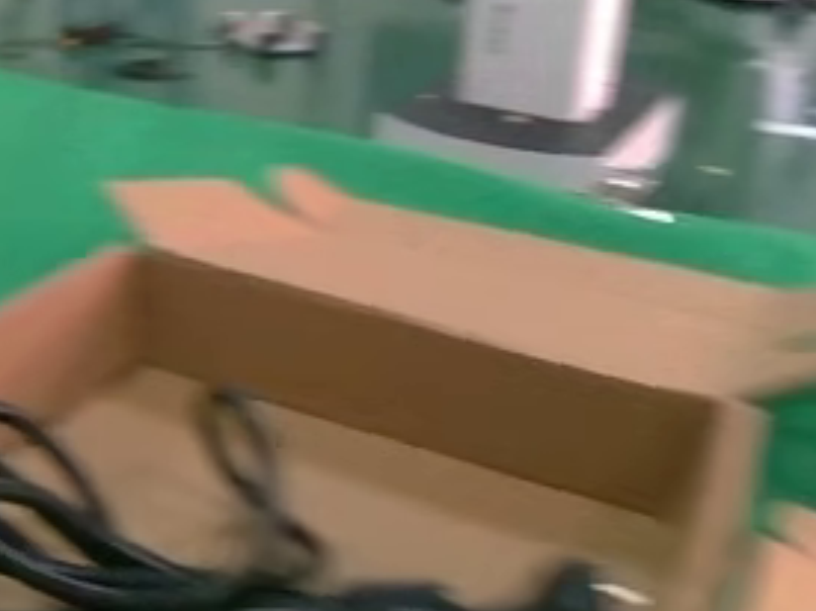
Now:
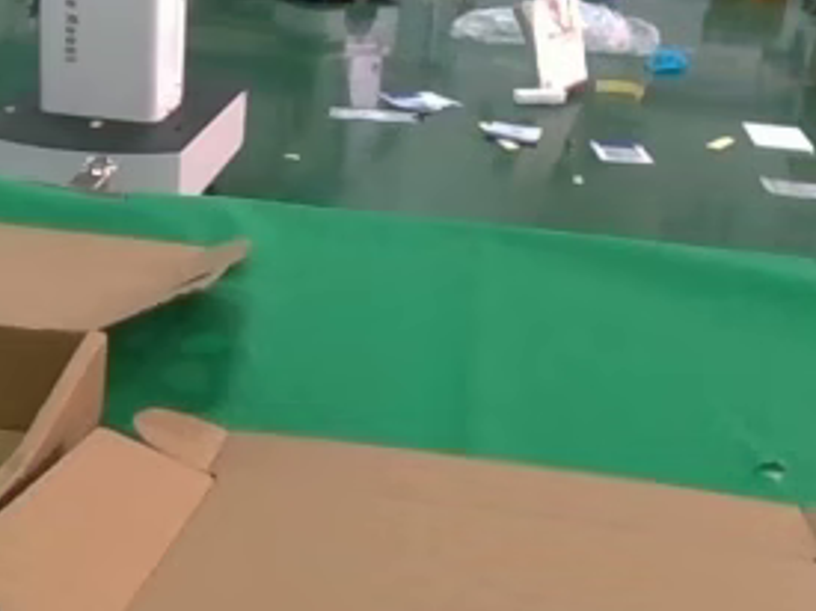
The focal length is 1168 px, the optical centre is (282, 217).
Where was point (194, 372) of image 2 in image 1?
[815, 457]
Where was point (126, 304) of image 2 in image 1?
[739, 362]
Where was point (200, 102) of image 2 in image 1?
[626, 104]
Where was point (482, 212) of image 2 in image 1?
out of view
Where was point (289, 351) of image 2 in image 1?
out of view
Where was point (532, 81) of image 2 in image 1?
out of view
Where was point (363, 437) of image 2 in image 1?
out of view
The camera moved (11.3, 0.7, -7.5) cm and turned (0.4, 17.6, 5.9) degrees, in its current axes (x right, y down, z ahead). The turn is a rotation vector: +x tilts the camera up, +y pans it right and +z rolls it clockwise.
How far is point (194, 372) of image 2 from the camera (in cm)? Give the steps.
In image 1: (815, 457)
Lens distortion: small
Without the rotation = (815, 457) rotated by (-0.4, -17.6, -5.9) degrees = (445, 411)
Disparity in x = 445 - 194 = 251 px
Pixels from centre = 445 - 282 = 163 px
Depth = (focal length * move right - pixels from centre * move ahead) / disparity = (1168 * 11.3 - 163 * (-7.5)) / 251 = (13198.4 - (-1222.5)) / 251 = 14420.9 / 251 = 57.5 cm
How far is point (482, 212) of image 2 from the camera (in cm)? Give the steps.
In image 1: out of view, so can't triangulate
Estimated depth ~ 310.1 cm
